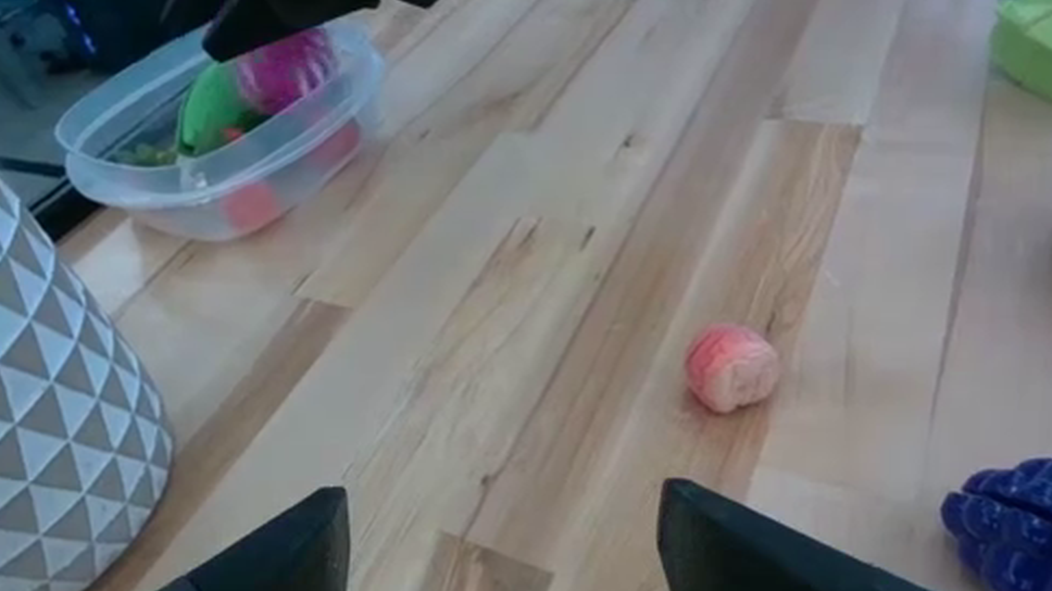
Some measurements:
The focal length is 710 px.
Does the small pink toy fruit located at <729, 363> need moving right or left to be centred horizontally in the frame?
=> left
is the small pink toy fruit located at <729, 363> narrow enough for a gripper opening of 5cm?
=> Yes
